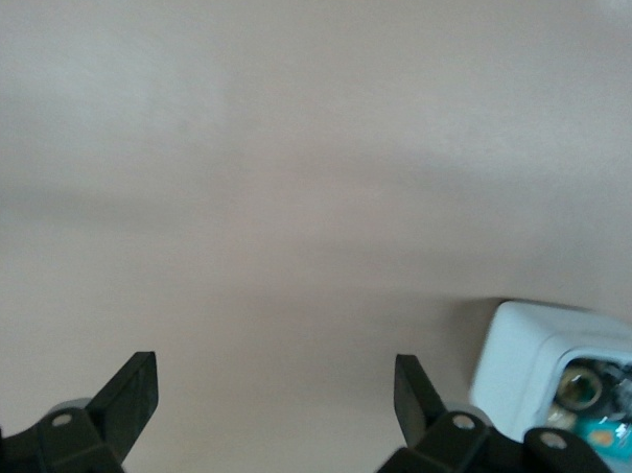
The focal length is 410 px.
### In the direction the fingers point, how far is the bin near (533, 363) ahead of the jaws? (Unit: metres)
0.214 m

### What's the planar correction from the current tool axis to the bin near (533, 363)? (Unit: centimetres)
right: 23.3 cm, down: 8.8 cm

